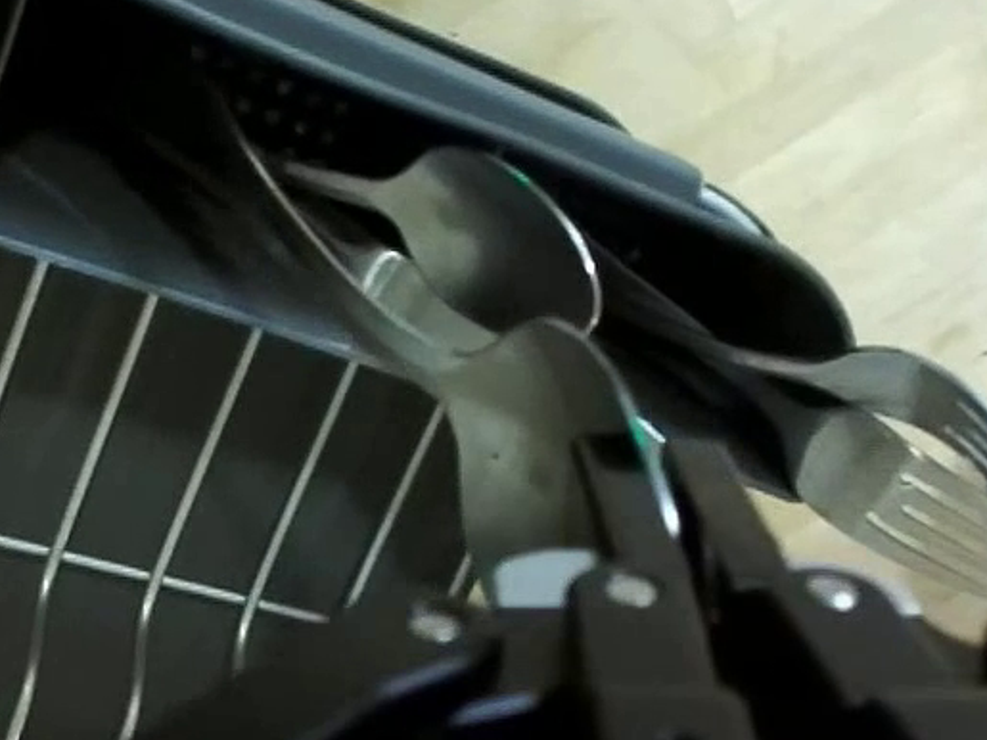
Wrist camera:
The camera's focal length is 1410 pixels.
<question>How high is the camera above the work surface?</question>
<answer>41.2 cm</answer>
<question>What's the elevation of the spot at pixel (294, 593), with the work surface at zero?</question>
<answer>5.0 cm</answer>
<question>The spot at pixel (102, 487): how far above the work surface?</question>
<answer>4.9 cm</answer>
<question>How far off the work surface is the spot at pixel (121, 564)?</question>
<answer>5.0 cm</answer>
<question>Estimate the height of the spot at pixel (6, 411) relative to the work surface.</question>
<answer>4.8 cm</answer>
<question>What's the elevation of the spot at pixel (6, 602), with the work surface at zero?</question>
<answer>5.1 cm</answer>
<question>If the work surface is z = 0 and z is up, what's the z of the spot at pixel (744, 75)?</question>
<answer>0.0 cm</answer>
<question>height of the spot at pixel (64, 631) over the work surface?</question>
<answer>5.1 cm</answer>
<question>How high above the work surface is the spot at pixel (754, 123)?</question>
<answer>0.0 cm</answer>
